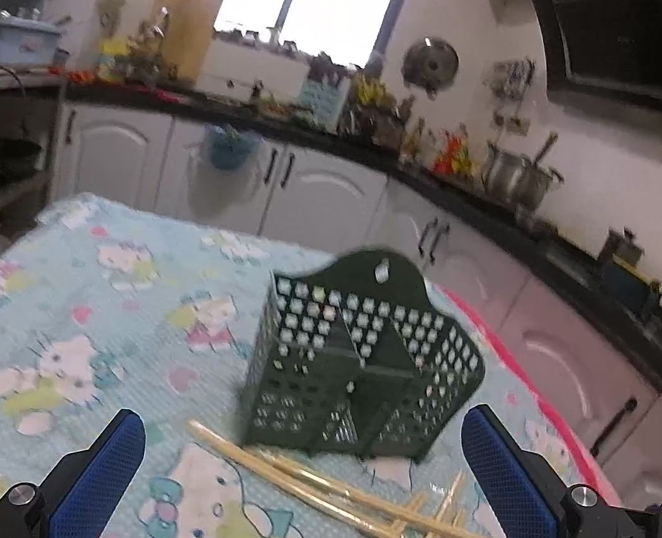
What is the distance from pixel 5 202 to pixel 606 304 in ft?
4.803

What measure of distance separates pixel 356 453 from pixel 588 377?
49.8 cm

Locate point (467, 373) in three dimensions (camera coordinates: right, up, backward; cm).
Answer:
(11.0, -8.0, -28.8)

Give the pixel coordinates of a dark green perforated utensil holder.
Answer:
(364,365)

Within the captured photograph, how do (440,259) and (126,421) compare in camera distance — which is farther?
(440,259)

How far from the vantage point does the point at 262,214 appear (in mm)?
1419

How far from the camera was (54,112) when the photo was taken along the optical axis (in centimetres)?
102.1

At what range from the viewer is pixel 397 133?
5.951 feet

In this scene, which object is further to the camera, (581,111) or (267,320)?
(581,111)

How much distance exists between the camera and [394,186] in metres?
1.421

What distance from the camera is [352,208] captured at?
1479mm

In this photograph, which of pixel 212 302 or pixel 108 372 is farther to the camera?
pixel 212 302

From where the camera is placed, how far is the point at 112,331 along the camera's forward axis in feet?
1.090

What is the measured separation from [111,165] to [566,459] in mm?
1482

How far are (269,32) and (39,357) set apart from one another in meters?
1.889

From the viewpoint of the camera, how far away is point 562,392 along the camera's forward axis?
59.6cm

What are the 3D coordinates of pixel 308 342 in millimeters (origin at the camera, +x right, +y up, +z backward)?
(-19, -63, -328)

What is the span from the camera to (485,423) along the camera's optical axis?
99 mm
